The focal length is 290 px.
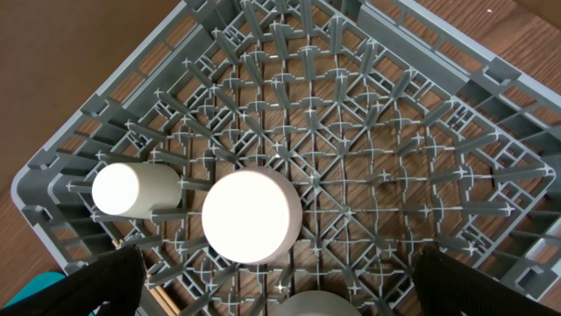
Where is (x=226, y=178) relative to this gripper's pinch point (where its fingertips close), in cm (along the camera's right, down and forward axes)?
(-5.6, -1.1, 22.0)

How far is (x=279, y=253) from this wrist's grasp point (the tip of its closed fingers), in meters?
0.226

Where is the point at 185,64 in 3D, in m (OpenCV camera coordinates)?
(-0.124, -0.124, 0.380)

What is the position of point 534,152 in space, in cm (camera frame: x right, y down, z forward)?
(31.0, -0.5, 34.1)

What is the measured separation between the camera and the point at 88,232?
39.1 centimetres

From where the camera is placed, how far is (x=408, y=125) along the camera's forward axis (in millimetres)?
373

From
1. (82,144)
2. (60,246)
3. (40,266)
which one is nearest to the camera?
(60,246)

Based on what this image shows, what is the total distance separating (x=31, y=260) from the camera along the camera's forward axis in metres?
0.443

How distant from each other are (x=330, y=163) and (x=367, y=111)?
86 millimetres

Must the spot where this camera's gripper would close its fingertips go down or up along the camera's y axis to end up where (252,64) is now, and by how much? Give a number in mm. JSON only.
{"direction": "up", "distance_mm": 158}

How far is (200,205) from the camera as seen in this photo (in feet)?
1.333

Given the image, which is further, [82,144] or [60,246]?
[82,144]

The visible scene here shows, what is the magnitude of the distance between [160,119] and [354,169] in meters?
0.301

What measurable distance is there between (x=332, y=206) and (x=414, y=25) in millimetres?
266

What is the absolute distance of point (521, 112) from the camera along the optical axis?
0.303 meters

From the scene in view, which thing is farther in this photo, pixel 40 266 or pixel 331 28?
pixel 40 266

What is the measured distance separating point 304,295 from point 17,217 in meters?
0.479

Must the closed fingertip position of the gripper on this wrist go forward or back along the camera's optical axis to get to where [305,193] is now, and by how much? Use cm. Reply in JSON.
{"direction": "forward", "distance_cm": 28.2}

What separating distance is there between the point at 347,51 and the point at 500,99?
0.191m

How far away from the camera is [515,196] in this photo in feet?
1.096

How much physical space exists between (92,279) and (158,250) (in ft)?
1.187

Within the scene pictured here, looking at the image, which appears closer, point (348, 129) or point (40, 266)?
point (348, 129)

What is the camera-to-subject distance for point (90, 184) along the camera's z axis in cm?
40.9

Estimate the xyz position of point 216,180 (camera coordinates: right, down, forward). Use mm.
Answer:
(-89, 34, 410)

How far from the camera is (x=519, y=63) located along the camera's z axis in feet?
1.213

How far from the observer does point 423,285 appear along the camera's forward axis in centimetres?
9.0

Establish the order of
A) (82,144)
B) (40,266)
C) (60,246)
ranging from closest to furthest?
(60,246) → (82,144) → (40,266)
